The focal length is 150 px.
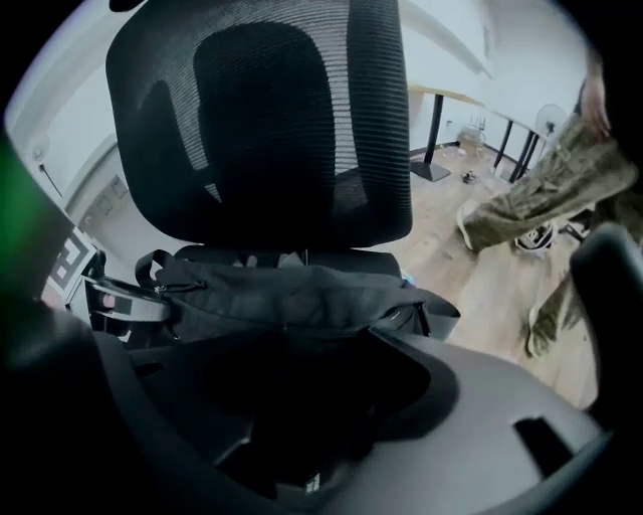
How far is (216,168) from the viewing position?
136 mm

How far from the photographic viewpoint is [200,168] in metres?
0.14

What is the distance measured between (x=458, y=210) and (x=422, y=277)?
2.208 feet

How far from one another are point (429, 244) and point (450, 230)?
8.53 inches

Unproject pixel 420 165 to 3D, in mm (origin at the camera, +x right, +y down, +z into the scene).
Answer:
(956, -879, 1210)

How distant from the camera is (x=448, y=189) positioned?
98.5cm

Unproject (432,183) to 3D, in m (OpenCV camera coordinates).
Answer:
(0.926, -0.605, 1.049)

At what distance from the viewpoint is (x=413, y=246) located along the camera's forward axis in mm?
746

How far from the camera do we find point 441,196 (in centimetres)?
94.5

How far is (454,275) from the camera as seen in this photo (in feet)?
2.01

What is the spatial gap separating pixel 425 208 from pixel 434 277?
52.0 centimetres

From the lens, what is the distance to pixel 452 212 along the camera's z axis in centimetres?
83.9

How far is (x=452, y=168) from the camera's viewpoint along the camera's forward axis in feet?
3.88

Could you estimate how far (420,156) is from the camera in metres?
1.35

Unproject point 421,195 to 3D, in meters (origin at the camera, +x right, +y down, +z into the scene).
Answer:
(0.734, -0.443, 0.973)
